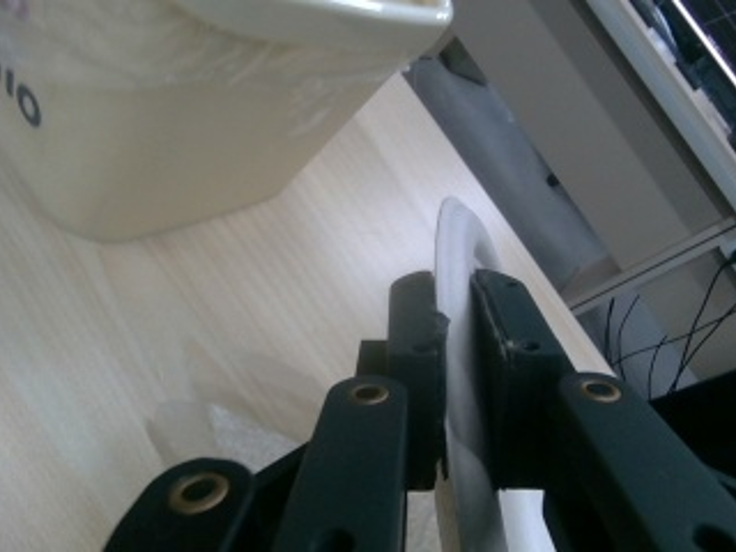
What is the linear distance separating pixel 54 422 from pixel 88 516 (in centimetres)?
3.6

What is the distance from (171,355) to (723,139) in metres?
1.537

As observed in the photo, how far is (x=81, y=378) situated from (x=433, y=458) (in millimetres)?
179

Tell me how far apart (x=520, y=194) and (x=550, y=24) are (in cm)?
75.9

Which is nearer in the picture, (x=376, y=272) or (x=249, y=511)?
(x=249, y=511)

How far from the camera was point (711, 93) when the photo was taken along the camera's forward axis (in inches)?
59.80

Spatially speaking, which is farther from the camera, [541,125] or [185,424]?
[541,125]

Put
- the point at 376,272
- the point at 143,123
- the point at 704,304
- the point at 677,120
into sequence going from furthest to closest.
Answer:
1. the point at 704,304
2. the point at 677,120
3. the point at 376,272
4. the point at 143,123

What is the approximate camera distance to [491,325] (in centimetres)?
8.4

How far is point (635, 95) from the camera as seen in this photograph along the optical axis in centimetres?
132.0

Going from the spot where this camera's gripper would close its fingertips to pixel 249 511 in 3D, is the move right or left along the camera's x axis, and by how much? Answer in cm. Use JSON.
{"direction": "left", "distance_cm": 3.0}

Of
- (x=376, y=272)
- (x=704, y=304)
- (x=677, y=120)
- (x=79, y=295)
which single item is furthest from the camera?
(x=704, y=304)

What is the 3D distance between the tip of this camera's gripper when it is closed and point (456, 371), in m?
0.029

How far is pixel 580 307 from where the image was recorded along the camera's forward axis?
1612 millimetres

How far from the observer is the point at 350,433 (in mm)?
62

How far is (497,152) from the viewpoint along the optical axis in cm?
209.8

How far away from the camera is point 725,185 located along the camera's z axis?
1245 mm

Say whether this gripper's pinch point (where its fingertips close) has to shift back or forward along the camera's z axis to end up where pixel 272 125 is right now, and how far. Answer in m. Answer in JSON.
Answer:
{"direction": "forward", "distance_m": 0.100}

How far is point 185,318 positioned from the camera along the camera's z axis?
242 millimetres

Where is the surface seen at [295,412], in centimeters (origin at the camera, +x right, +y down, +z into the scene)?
(-3.5, 6.8, 25.2)

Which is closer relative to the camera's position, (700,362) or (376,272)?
(376,272)

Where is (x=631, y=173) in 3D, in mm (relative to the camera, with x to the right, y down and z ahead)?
(767, -298, 1395)

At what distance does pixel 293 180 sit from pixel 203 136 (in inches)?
5.41

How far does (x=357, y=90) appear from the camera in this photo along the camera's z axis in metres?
0.230

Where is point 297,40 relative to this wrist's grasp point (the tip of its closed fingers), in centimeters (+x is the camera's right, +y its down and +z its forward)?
(-4.0, -8.2, 5.0)

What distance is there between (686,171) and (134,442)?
1.508 metres

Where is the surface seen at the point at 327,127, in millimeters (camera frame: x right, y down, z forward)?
(-20, -75, 254)
